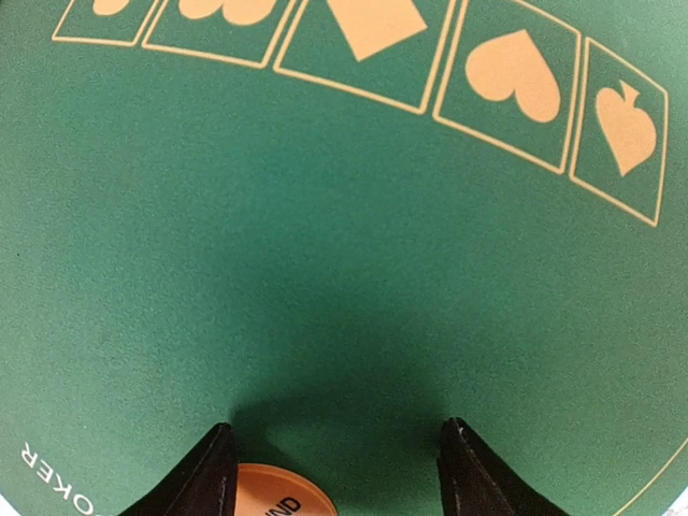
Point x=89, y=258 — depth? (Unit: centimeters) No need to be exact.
~9 centimeters
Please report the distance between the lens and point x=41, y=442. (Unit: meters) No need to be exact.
~0.10 meters
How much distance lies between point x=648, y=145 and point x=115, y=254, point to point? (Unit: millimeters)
~177 millimeters
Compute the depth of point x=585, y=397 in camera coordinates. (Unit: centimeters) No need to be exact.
~10 centimeters
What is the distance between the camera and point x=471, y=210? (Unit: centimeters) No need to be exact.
~9 centimeters
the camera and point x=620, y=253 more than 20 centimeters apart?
no
